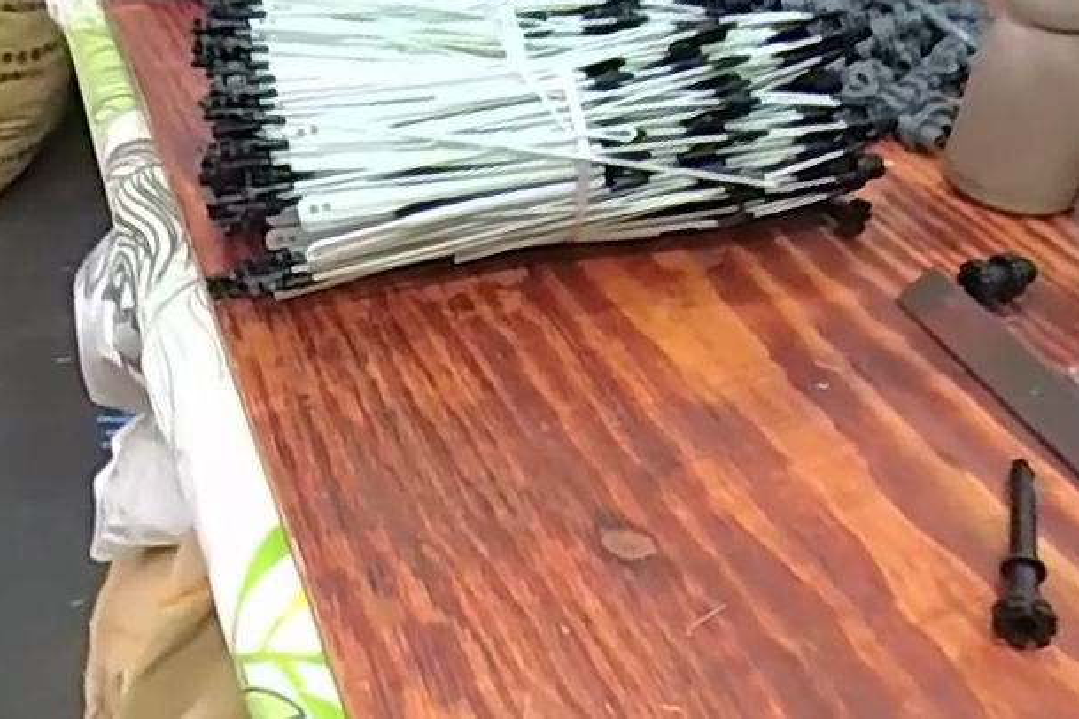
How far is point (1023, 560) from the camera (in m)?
0.408
